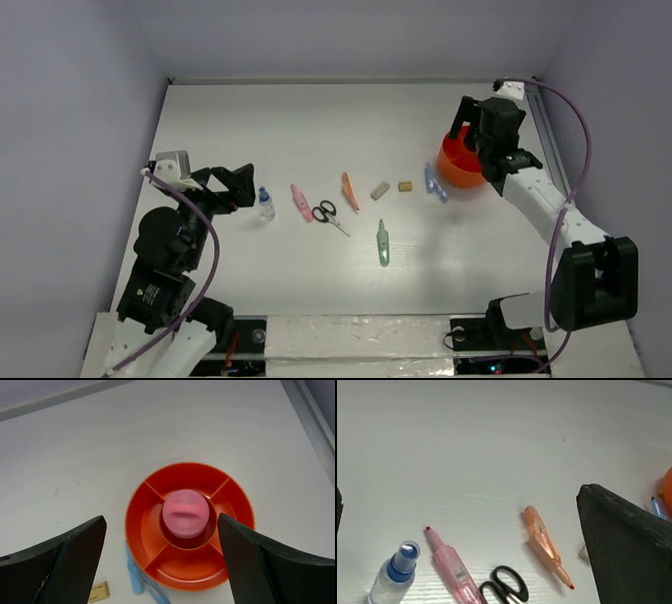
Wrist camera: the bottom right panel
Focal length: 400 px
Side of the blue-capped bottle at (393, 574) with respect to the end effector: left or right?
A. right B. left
B. left
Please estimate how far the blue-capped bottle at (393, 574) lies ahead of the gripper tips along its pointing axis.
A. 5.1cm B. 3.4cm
A. 5.1cm
